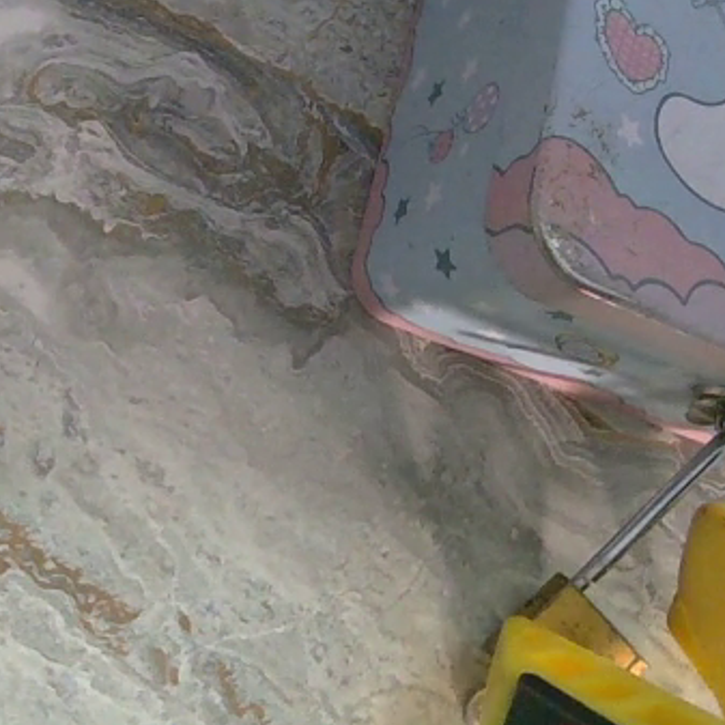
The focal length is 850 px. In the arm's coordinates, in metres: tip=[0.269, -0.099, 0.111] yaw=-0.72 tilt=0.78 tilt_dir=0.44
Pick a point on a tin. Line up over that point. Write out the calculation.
Tin: at (620, 112)
Going straight down, the gripper lands at: (87, 509)
Error right in the picture ≈ 0.081 m
Error up in the picture ≈ 0.073 m
Picture right, in the arm's axes = (cos(yaw), sin(yaw)) = (cos(-0.72), sin(-0.72)) = (0.752, -0.659)
Picture up, in the arm's axes = (-sin(yaw), cos(yaw)) = (0.659, 0.752)
Move = error right × picture right + error up × picture up = 0.081 × (0.752, -0.659) + 0.073 × (0.659, 0.752) = (0.109, 0.002) m
Target = tip + move = (0.269, -0.099) + (0.109, 0.002) = (0.378, -0.097) m
Distance to move = √(0.109² + 0.002²) = 0.109 m
Already lined up (within 0.02 m)? 0.109 ≥ 0.02, so no
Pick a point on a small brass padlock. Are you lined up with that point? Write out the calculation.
Small brass padlock: at (581, 607)
Going straight down, the gripper lands at: (87, 509)
Error right in the picture ≈ 0.115 m
Error up in the picture ≈ -0.023 m
Picture right, in the arm's axes = (cos(yaw), sin(yaw)) = (cos(-0.72), sin(-0.72)) = (0.752, -0.659)
Picture up, in the arm's axes = (-sin(yaw), cos(yaw)) = (0.659, 0.752)
Move = error right × picture right + error up × picture up = 0.115 × (0.752, -0.659) + (-0.023) × (0.659, 0.752) = (0.071, -0.093) m
Target = tip + move = (0.269, -0.099) + (0.071, -0.093) = (0.340, -0.192) m
Distance to move = √(0.071² + (-0.093)²) = 0.117 m
Lined up (within 0.02 m)? 0.117 ≥ 0.02, so no
